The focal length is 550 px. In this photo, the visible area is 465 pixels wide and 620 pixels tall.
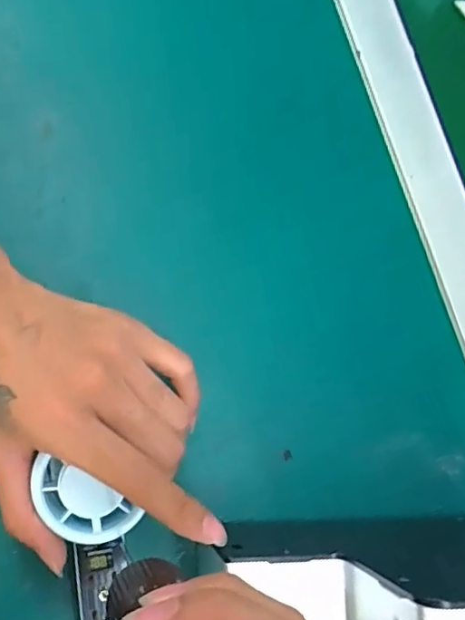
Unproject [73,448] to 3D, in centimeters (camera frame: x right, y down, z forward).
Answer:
(-7.0, 6.0, 22.5)

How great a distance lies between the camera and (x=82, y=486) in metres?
0.249

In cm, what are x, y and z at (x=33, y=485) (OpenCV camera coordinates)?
(-9.5, 8.4, 24.4)

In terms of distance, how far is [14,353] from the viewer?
24.1 centimetres

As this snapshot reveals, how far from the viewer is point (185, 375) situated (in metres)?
0.286

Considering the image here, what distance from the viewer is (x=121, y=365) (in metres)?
0.250

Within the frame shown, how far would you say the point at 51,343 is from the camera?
0.247 metres

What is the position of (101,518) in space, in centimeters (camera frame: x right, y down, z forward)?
(-6.4, 10.1, 25.0)

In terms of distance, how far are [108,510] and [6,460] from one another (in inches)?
2.11

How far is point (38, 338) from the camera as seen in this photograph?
0.813 ft

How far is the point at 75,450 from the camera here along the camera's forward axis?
22.5 cm

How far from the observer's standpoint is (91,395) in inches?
9.10

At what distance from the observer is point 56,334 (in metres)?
0.252
